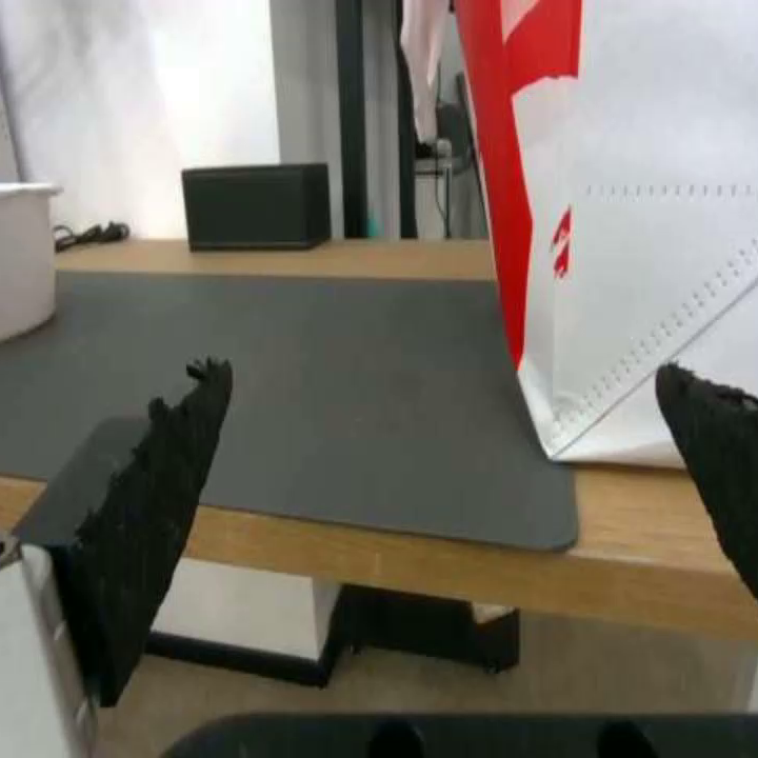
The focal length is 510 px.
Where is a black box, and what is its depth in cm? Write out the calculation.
Position in the image: (241, 206)
Edge pixels: (185, 210), (328, 205)
Size in the image = sqrt((328 - 185)^2 + (210 - 205)^2) = 143 px
Actual size ≈ 22.4 cm
Distance = focal length * actual size / size in the image = 510 * 22.4 / 143 = 79.9 cm
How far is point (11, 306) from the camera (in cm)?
43.1
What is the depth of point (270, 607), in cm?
117.8
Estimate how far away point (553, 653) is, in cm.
129.0
